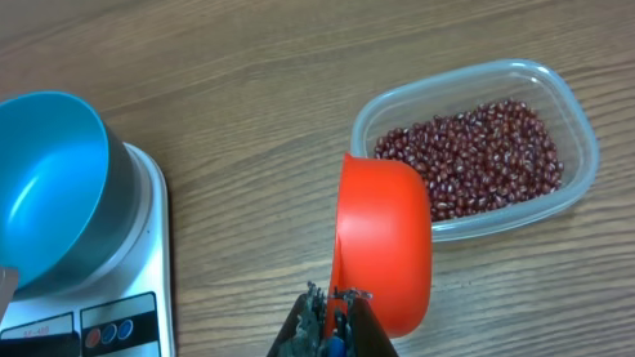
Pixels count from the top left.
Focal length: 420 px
1. Depth of the surface at 220,143 from the viewer? (in millimeters) No need to be exact.
Around 418 millimetres
2. Depth of the surface at 25,111 from the viewer? (in millimeters) No need to be exact.
Around 359 millimetres
3. Depth of the surface at 244,132 from the viewer? (in millimeters) No need to be exact.
Around 417 millimetres
4. Depth of the surface at 290,97 from the viewer? (in millimeters) No need to be exact.
Around 420 millimetres
5. Depth of the surface at 347,321 from the viewer? (in millimeters) No need to be exact.
Around 83 millimetres
6. Depth of the surface at 117,154 from the viewer? (in millimeters) No need to be exact.
Around 330 millimetres
7. What is the direct line distance between the surface at 220,143 and the surface at 244,132? (in millimeters) No need to be exact.
Around 25 millimetres
8. I need to know: is the surface at 515,312 over 100 millimetres from the camera? True or false?
True
